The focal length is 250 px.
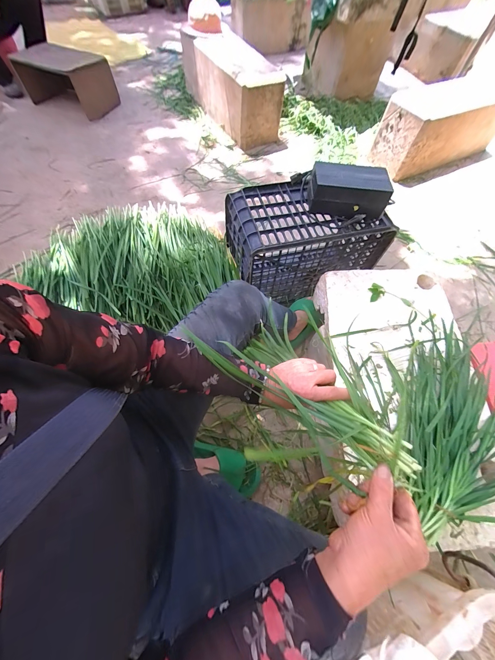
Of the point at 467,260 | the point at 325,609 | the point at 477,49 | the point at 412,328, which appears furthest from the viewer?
the point at 477,49

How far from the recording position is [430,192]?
132.8 cm

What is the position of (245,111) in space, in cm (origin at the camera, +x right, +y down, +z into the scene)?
(-0.6, -112.4, 128.3)

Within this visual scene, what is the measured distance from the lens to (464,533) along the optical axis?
1.570 feet

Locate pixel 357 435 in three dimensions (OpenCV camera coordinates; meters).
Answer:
(0.146, 0.139, 0.323)

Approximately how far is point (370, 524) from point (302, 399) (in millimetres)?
158

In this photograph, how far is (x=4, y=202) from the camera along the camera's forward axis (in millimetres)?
1084

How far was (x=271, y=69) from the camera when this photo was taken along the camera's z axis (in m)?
1.252

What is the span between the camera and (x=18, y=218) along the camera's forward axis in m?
1.039

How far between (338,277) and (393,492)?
1.851 feet

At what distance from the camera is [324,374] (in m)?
0.390

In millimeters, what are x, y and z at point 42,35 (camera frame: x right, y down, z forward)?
(-959, -1383, 1187)

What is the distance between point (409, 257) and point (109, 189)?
1417 mm

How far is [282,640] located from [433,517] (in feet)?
1.239

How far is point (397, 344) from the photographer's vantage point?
635mm

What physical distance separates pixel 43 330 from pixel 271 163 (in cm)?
156.0

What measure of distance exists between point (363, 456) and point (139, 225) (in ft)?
2.898

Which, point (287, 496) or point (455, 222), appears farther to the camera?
point (455, 222)

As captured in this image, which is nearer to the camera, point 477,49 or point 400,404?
point 400,404

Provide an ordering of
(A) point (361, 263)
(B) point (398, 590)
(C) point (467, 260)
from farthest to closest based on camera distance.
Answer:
(C) point (467, 260) > (A) point (361, 263) > (B) point (398, 590)

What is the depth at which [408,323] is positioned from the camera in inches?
25.82

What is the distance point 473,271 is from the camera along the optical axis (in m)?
1.074

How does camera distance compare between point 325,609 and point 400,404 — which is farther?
point 400,404
